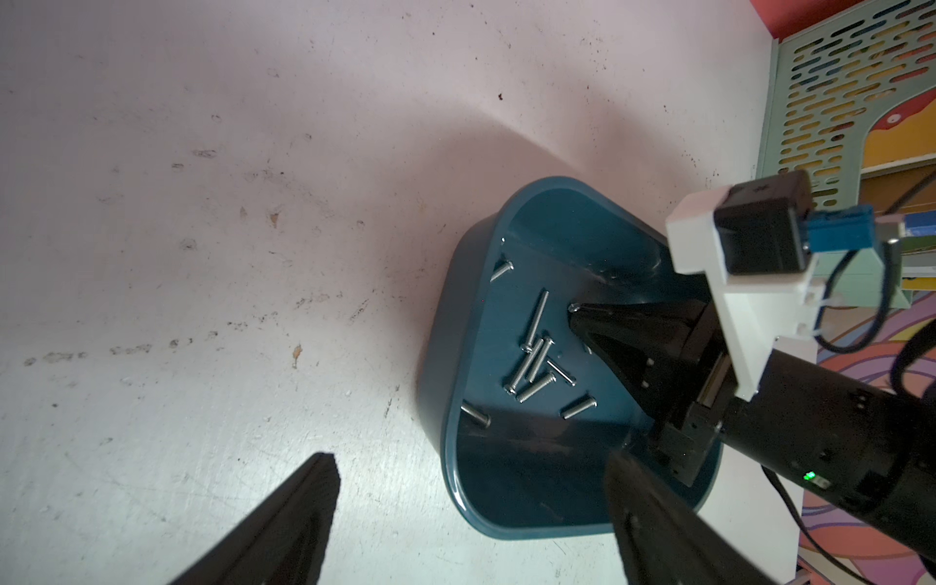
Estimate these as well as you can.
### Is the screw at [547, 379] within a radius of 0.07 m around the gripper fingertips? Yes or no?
No

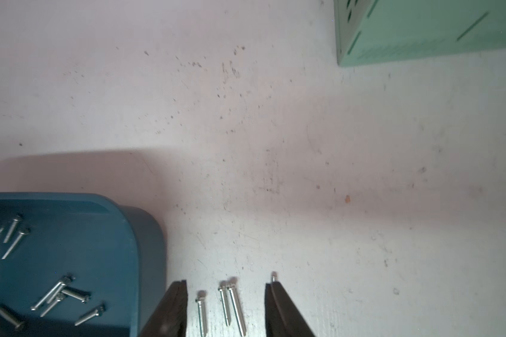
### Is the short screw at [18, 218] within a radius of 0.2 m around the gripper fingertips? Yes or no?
No

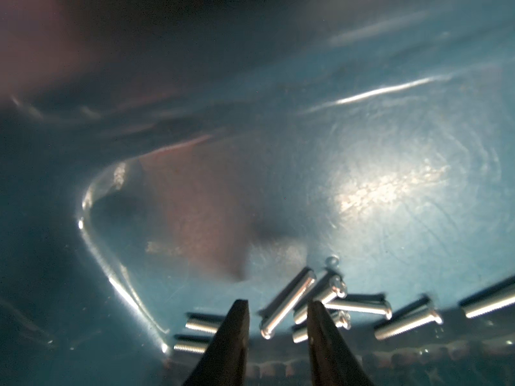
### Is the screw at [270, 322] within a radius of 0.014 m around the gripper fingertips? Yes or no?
No

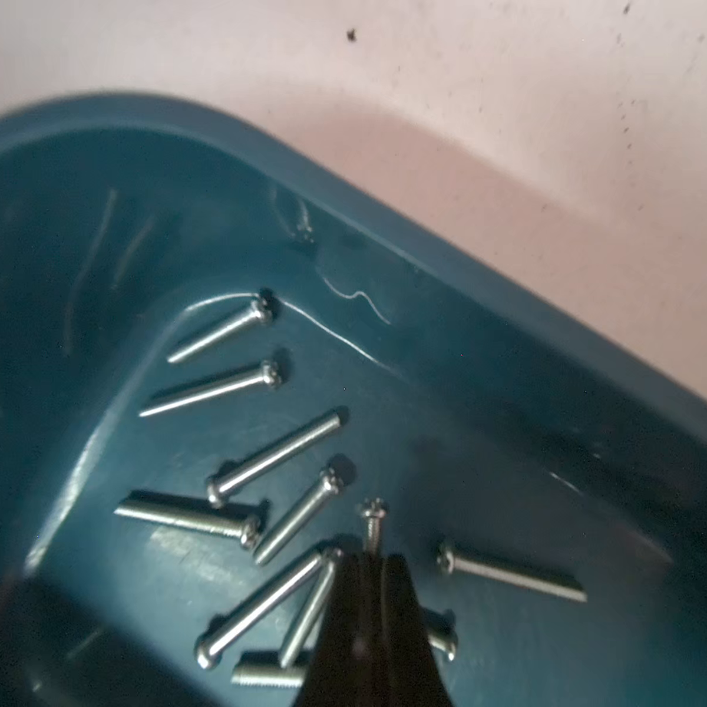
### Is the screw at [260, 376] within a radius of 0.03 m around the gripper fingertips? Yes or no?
No

